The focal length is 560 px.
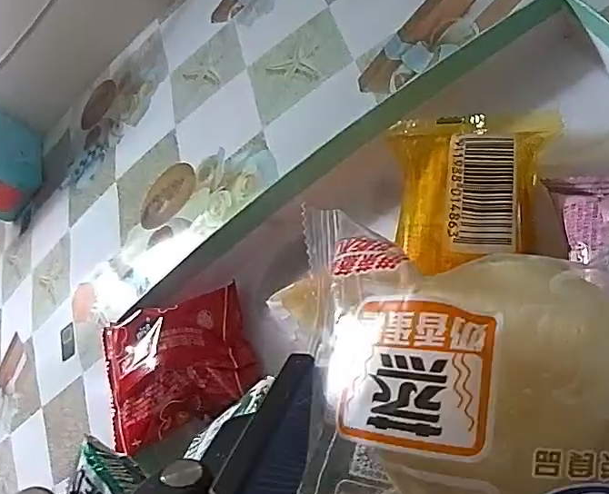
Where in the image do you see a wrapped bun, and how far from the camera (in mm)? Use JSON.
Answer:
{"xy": [498, 394], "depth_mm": 85}

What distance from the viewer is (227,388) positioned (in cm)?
25.8

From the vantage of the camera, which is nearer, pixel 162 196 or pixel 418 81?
pixel 418 81

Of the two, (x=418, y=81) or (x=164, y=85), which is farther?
(x=164, y=85)

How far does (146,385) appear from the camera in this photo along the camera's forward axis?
0.260 meters

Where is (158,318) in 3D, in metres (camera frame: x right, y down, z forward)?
(-0.073, 0.035, 0.268)

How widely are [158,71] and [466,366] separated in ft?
1.335

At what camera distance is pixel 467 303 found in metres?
0.094

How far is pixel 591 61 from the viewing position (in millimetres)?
215

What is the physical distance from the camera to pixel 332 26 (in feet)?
1.063

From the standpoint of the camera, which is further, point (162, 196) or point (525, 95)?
point (162, 196)

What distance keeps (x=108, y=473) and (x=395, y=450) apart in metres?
0.122

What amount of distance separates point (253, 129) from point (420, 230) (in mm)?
166

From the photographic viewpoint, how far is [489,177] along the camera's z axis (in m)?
0.188

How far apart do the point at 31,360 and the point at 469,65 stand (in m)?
0.398

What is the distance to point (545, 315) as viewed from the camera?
0.292 ft

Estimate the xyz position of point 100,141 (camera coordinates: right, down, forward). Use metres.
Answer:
(-0.180, -0.086, 0.457)

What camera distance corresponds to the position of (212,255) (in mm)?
286
